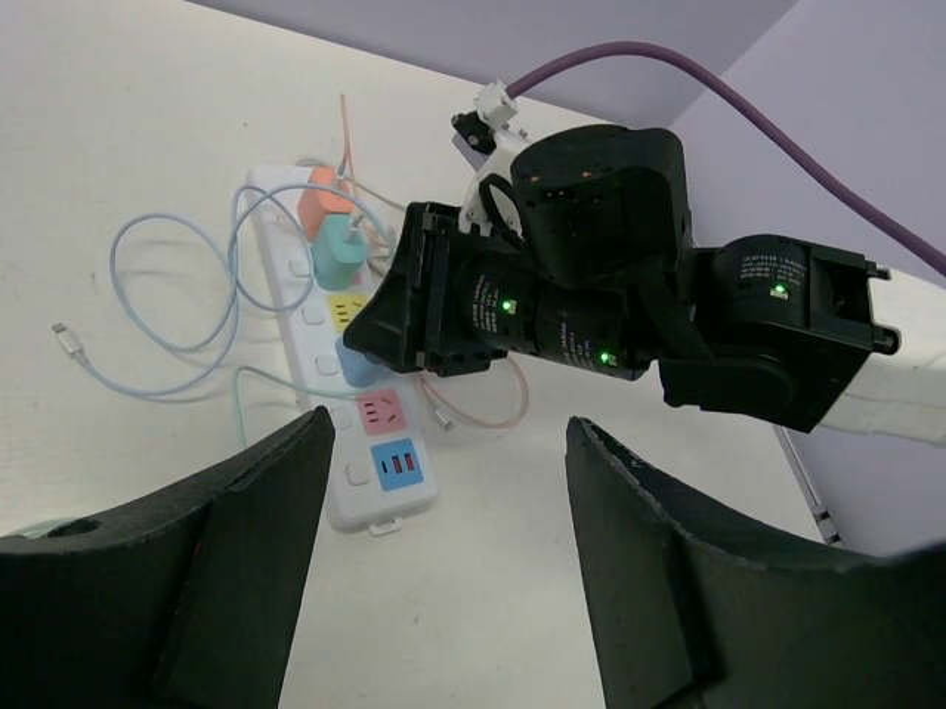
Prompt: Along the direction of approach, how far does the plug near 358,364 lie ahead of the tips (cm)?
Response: 19.0 cm

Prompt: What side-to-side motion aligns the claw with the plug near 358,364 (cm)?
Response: 8.1 cm left

